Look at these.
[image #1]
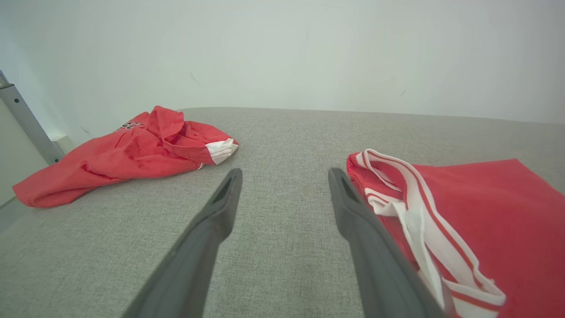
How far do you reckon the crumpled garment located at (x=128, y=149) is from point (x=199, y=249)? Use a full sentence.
A string stretched from the crumpled garment located at (x=128, y=149) to point (x=199, y=249) would measure 26.0 cm.

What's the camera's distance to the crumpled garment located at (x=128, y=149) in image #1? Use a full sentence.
The crumpled garment located at (x=128, y=149) in image #1 is at a depth of 26.1 cm.

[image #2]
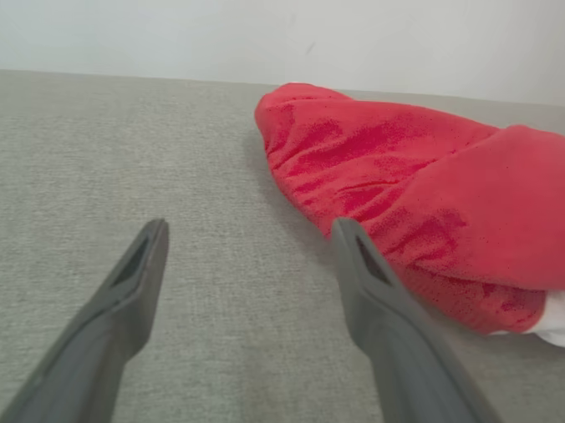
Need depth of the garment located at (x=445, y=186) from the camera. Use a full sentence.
The distance from the camera to the garment located at (x=445, y=186) is 18.0 cm.

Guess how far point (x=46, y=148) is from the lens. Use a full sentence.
The z-distance from the camera to point (x=46, y=148) is 24.1 cm.

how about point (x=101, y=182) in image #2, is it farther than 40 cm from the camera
no

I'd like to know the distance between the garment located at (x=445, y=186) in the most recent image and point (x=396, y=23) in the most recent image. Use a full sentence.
The 3D distance between the garment located at (x=445, y=186) in the most recent image and point (x=396, y=23) in the most recent image comes to 50.1 cm.

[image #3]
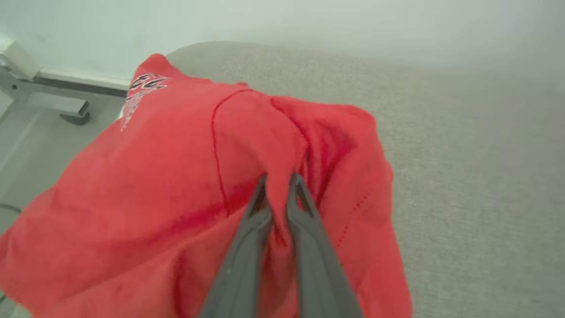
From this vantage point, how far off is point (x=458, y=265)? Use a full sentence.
The range from the camera to point (x=458, y=265) is 17.0 cm.

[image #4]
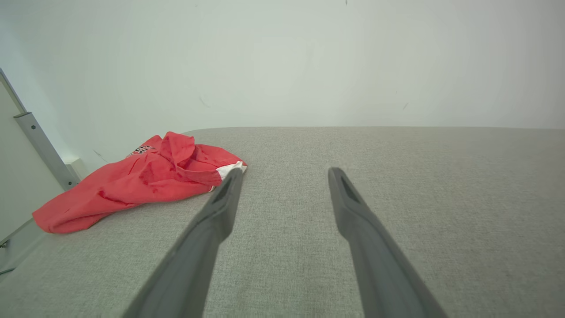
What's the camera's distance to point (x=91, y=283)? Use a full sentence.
The photo places point (x=91, y=283) at a depth of 19.4 cm.

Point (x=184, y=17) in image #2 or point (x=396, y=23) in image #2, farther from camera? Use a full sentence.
Of point (x=184, y=17) in image #2 and point (x=396, y=23) in image #2, the more remote from the camera is point (x=396, y=23) in image #2.

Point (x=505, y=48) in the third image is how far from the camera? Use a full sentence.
The distance between the camera and point (x=505, y=48) in the third image comes out to 35.6 cm.

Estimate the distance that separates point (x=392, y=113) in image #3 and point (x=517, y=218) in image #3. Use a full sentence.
The real-world distance between point (x=392, y=113) in image #3 and point (x=517, y=218) in image #3 is approximately 13.7 cm.

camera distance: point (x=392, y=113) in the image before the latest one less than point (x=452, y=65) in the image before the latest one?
yes

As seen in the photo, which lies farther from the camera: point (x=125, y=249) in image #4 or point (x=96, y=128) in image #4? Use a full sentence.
Of point (x=125, y=249) in image #4 and point (x=96, y=128) in image #4, the one farther from the camera is point (x=96, y=128) in image #4.

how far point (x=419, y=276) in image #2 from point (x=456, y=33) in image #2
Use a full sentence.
A straight line from point (x=419, y=276) in image #2 to point (x=456, y=33) in image #2 would be 57.1 cm long.

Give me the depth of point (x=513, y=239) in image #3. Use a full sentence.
In camera coordinates, point (x=513, y=239) in image #3 has a depth of 18.3 cm.

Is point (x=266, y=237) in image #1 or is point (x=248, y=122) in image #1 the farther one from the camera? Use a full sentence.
For point (x=266, y=237) in image #1 versus point (x=248, y=122) in image #1, the deeper object is point (x=248, y=122) in image #1.

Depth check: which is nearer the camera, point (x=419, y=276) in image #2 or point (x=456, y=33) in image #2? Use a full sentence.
Of point (x=419, y=276) in image #2 and point (x=456, y=33) in image #2, the one in front from the camera's view is point (x=419, y=276) in image #2.

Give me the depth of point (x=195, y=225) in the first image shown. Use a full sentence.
Measured from the camera, point (x=195, y=225) in the first image shown is 7.5 cm away.

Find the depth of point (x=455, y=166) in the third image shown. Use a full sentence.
From where the picture was taken, point (x=455, y=166) in the third image shown is about 22.0 cm away.

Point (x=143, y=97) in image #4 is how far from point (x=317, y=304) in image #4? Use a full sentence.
Going straight from point (x=317, y=304) in image #4 to point (x=143, y=97) in image #4 covers 73.5 cm.

